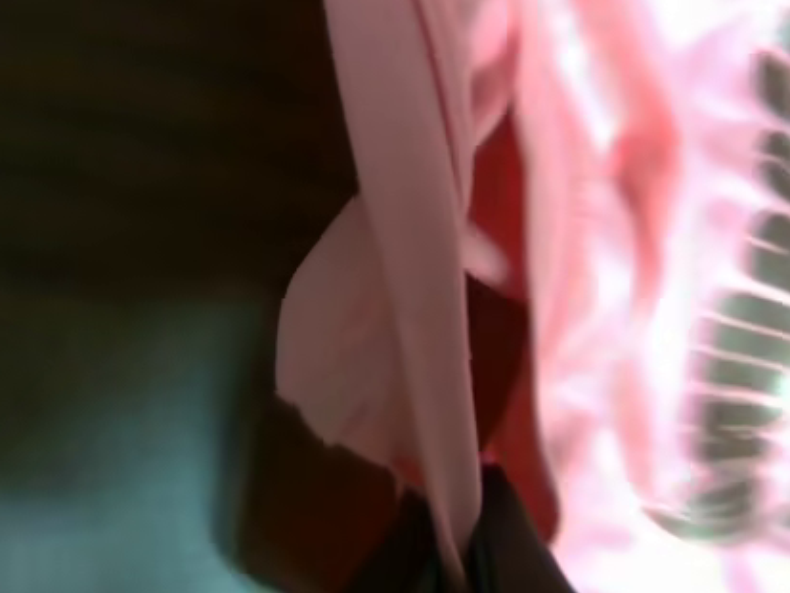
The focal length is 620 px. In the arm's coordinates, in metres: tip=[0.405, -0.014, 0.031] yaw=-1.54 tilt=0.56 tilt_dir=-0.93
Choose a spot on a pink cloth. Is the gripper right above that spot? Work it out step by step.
Pink cloth: at (779, 90)
Going straight down, the gripper lands at: (366, 418)
Error right in the picture ~ 0.128 m
Error up in the picture ~ 0.075 m
Picture right, in the arm's axes = (cos(yaw), sin(yaw)) = (cos(-1.54), sin(-1.54)) = (0.031, -1.000)
Picture up, in the arm's axes = (-sin(yaw), cos(yaw)) = (1.000, 0.031)
Move = error right * picture right + error up * picture up = 0.128 * (0.031, -1.000) + 0.075 * (1.000, 0.031) = (0.079, -0.126) m
New position = tip + move = (0.405, -0.014) + (0.079, -0.126) = (0.484, -0.140) m
Distance to move = sqrt(0.079**2 + (-0.126)**2) = 0.149 m
Lined up (within 0.02 m)? 0.149 >= 0.02, so no
